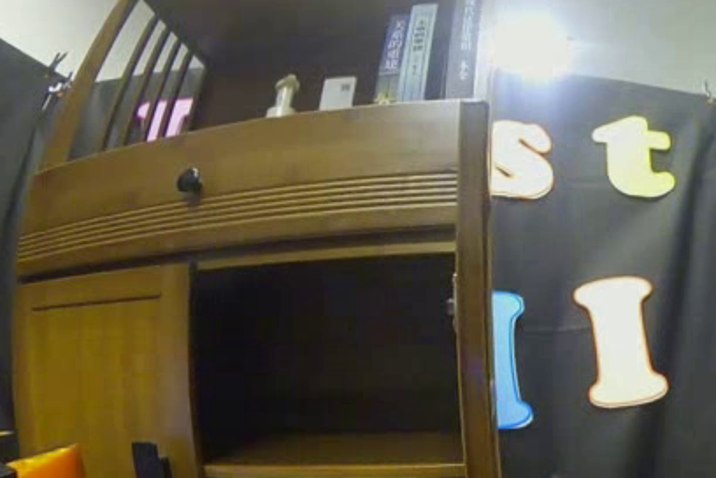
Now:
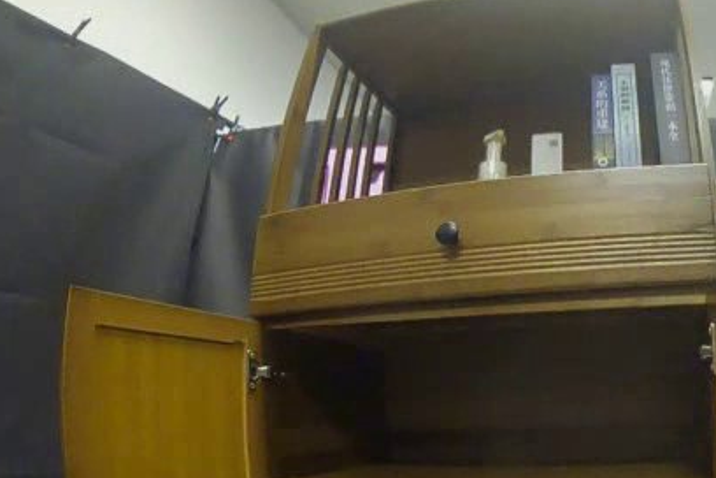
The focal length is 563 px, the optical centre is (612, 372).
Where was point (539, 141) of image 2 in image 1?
[331, 86]
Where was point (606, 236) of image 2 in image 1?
[347, 178]
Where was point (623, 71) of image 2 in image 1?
[424, 11]
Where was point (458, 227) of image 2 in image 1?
[201, 173]
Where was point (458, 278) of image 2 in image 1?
[196, 228]
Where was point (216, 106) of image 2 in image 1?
[54, 63]
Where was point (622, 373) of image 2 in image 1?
[402, 335]
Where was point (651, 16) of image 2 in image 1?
out of view
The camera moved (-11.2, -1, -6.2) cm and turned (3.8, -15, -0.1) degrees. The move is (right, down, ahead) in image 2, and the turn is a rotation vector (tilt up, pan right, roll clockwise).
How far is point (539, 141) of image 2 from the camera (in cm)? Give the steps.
In image 1: (331, 86)
Lens distortion: too large to triangulate
Estimated depth ≈ 84.9 cm
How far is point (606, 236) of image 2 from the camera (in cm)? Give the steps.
In image 1: (347, 178)
Lens distortion: too large to triangulate
Estimated depth ≈ 58.1 cm
